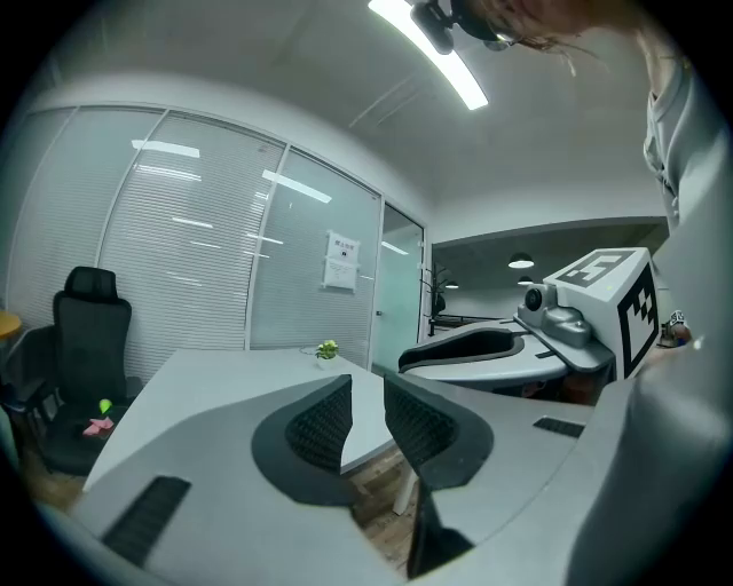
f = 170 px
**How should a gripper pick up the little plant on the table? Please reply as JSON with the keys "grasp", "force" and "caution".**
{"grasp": "close around the base from the side, below the leaves", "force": "gentle", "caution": "keep it upright and avoid crushing the leaves"}

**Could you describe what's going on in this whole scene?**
This is a fisheye view of an office-like room, with gripper jaws in the foreground and a second, similar gripper device carrying black-and-white markers on the right. Part of a person is visible along the right edge. Beyond the grippers are a white table, a black chair and a wall of glass partitions with blinds, under a bright ceiling light.

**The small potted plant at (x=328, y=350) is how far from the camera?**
33.7 inches

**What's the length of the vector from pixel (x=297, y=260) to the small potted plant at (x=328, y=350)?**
28.0 inches

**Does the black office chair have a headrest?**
Yes, it has one.

